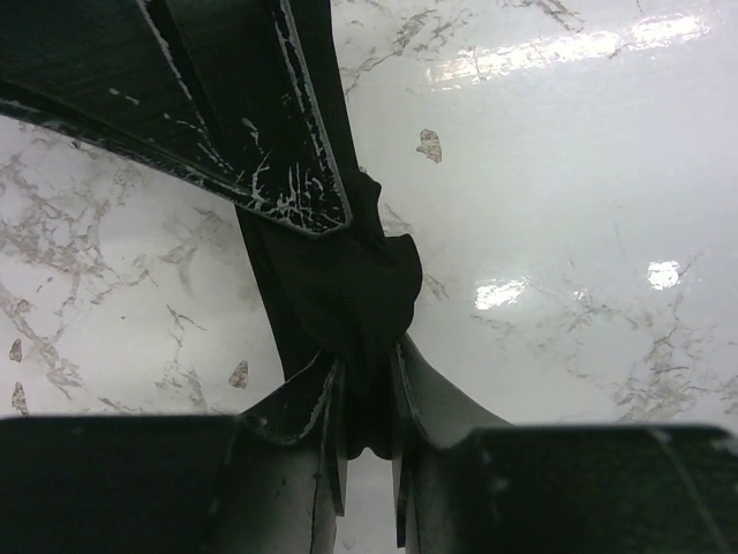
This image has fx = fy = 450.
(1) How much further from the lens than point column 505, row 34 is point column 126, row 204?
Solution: Point column 126, row 204 is farther by 2.1 cm.
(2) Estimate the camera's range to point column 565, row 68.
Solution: Point column 565, row 68 sits about 13.8 cm away.
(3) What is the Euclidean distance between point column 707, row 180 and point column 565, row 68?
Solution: I get 5.6 cm.
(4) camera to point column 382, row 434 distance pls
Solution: The camera is 13.8 cm from point column 382, row 434.
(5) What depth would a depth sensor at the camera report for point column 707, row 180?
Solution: About 13.9 cm.
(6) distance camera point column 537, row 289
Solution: Roughly 14.9 cm from the viewpoint.
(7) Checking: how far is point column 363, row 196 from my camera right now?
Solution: I'd estimate 13.1 cm.
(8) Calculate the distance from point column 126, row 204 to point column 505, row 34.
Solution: approx 14.0 cm
